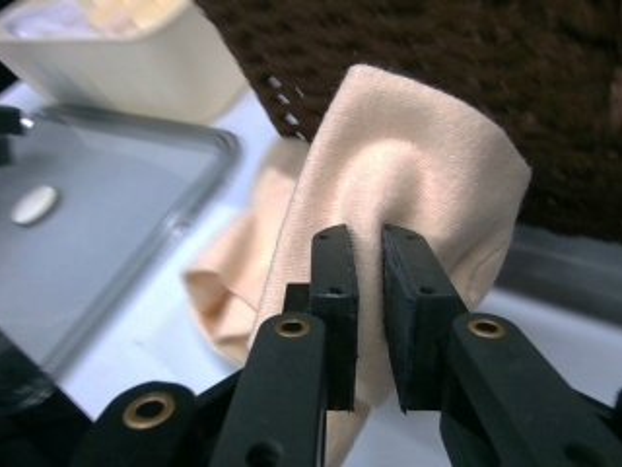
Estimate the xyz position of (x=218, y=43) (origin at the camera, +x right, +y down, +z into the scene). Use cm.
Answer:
(-6.3, -13.1, 29.3)

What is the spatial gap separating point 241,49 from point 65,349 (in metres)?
0.18

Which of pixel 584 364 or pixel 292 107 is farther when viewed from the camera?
pixel 292 107

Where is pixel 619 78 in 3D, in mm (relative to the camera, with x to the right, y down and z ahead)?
(80, -40, 105)

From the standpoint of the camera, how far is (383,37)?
137 millimetres

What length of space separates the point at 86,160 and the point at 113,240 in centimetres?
11.5

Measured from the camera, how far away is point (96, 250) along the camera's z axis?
0.27 meters

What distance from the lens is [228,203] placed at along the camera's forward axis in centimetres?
25.3

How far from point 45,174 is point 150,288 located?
7.85 inches

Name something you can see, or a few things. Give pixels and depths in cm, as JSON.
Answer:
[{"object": "basket wall", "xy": [519, 117], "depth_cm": 13.3}, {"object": "peach cloth", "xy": [405, 176], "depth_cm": 9.7}]

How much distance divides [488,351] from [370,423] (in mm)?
101

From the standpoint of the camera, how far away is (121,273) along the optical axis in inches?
9.72

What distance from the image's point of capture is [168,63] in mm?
276

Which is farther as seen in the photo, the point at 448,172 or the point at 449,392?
the point at 448,172

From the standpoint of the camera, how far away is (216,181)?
0.875ft

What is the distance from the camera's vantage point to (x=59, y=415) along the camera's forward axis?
0.20 m

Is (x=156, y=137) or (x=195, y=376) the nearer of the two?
(x=195, y=376)

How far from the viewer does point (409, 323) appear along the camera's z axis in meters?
0.07
